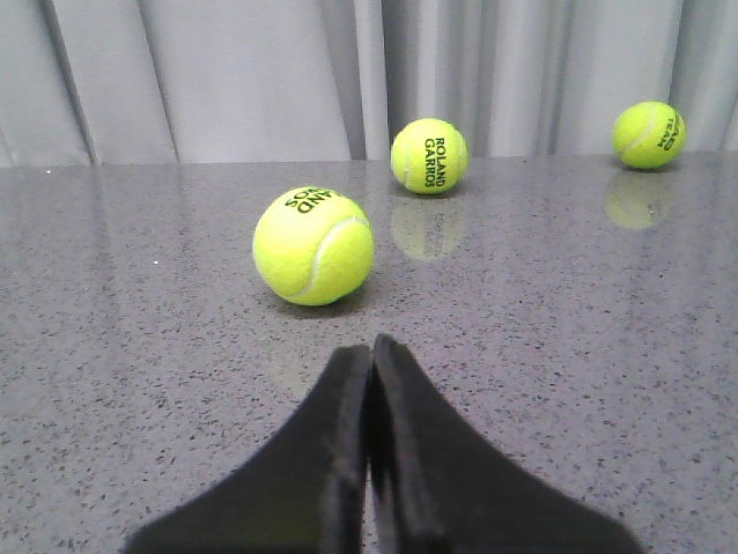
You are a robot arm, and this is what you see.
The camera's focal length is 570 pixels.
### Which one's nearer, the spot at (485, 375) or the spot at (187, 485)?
Going with the spot at (187, 485).

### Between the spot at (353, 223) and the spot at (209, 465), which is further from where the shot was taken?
The spot at (353, 223).

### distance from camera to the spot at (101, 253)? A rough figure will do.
417 millimeters, roughly.

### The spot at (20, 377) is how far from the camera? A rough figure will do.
About 279 millimeters from the camera.

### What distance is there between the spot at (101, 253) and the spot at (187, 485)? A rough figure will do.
My estimate is 259 millimeters.

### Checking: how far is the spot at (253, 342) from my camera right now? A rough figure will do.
Close to 299 millimeters.

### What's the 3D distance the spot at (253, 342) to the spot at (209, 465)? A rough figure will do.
The distance is about 85 millimeters.

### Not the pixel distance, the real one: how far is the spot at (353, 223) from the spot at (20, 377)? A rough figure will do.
It comes to 180 millimeters.

